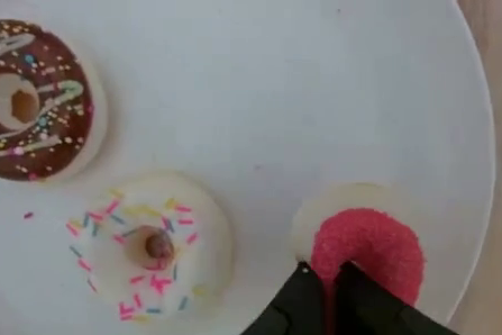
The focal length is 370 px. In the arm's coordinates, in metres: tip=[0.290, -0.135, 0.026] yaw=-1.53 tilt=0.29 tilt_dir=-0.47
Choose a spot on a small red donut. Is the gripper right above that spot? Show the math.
Small red donut: pixel (367, 250)
Where the gripper would land: (305, 251)
Error right in the picture ≈ 0.011 m
Error up in the picture ≈ 0.009 m
Picture right, in the arm's axes = (cos(yaw), sin(yaw)) = (cos(-1.53), sin(-1.53)) = (0.041, -0.999)
Picture up, in the arm's axes = (-sin(yaw), cos(yaw)) = (0.999, 0.041)
Move = error right · picture right + error up · picture up = 0.011 · (0.041, -0.999) + 0.009 · (0.999, 0.041) = (0.009, -0.011) m
Goal = tip + move = (0.290, -0.135) + (0.009, -0.011) = (0.299, -0.146) m
Length of the move = √(0.009² + (-0.011)²) = 0.014 m
Lined up (within 0.02 m)? 0.014 < 0.02, so yes
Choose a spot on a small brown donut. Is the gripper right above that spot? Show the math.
Small brown donut: pixel (11, 100)
Where the gripper would land: (305, 251)
Error right in the picture ≈ -0.091 m
Error up in the picture ≈ 0.051 m
Picture right, in the arm's axes = (cos(yaw), sin(yaw)) = (cos(-1.53), sin(-1.53)) = (0.041, -0.999)
Picture up, in the arm's axes = (-sin(yaw), cos(yaw)) = (0.999, 0.041)
Move = error right · picture right + error up · picture up = -0.091 · (0.041, -0.999) + 0.051 · (0.999, 0.041) = (0.047, 0.093) m
Goal = tip + move = (0.290, -0.135) + (0.047, 0.093) = (0.337, -0.042) m
Length of the move = √(0.047² + 0.093²) = 0.104 m
Lined up (within 0.02 m)? 0.104 ≥ 0.02, so no
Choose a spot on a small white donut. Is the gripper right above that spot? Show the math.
Small white donut: pixel (155, 244)
Where the gripper would land: (305, 251)
Error right in the picture ≈ -0.051 m
Error up in the picture ≈ 0.006 m
Picture right, in the arm's axes = (cos(yaw), sin(yaw)) = (cos(-1.53), sin(-1.53)) = (0.041, -0.999)
Picture up, in the arm's axes = (-sin(yaw), cos(yaw)) = (0.999, 0.041)
Move = error right · picture right + error up · picture up = -0.051 · (0.041, -0.999) + 0.006 · (0.999, 0.041) = (0.004, 0.051) m
Goal = tip + move = (0.290, -0.135) + (0.004, 0.051) = (0.294, -0.084) m
Length of the move = √(0.004² + 0.051²) = 0.051 m
Lined up (within 0.02 m)? 0.051 ≥ 0.02, so no
